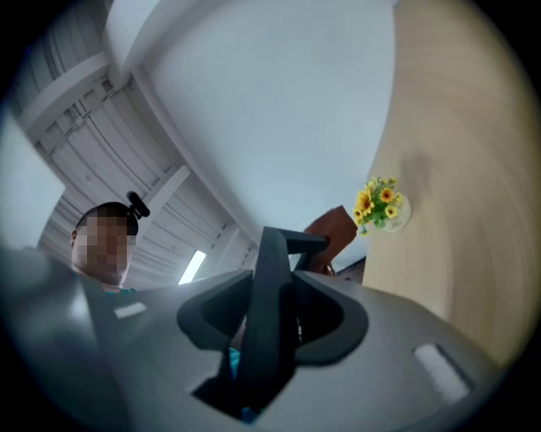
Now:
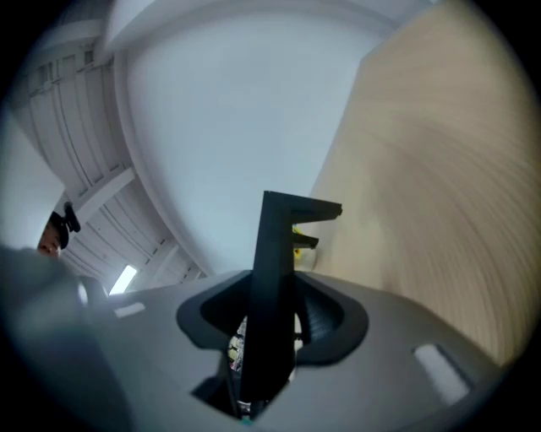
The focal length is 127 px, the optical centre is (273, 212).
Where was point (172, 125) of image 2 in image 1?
[219, 111]
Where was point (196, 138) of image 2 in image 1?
[248, 118]
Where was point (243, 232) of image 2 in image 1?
[305, 205]
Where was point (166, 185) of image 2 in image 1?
[222, 172]
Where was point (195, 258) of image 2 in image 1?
[255, 238]
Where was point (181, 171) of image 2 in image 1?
[236, 155]
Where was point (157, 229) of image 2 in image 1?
[218, 217]
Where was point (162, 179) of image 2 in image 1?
[218, 168]
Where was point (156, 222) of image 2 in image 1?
[217, 210]
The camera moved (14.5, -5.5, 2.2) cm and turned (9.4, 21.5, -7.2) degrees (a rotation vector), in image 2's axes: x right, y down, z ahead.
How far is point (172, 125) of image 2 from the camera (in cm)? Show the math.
Match in image 1: (219, 111)
Lens distortion: too large to triangulate
Depth by eye ≈ 68.1 cm
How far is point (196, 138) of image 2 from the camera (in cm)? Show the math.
Match in image 1: (248, 118)
Lens distortion: too large to triangulate
Depth by eye ≈ 73.5 cm
